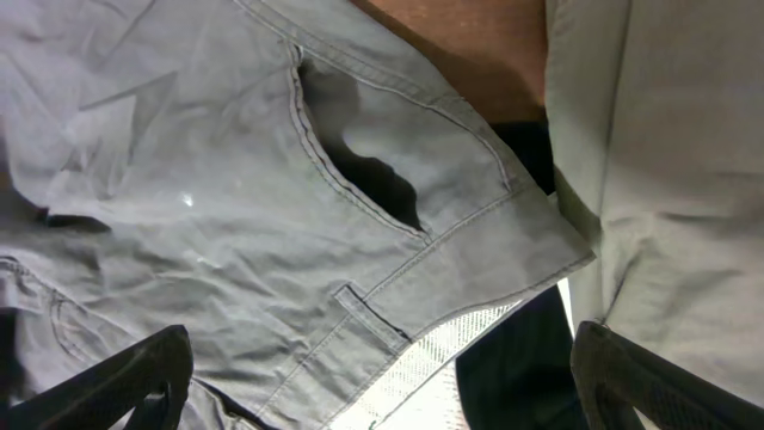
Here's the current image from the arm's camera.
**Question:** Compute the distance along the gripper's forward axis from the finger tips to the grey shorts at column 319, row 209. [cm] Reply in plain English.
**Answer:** The fingertips would draw level with the grey shorts at column 319, row 209 after a forward move of 9 centimeters.

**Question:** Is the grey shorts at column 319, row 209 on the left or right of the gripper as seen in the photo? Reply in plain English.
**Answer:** To line up with the grey shorts at column 319, row 209, the gripper must shift left.

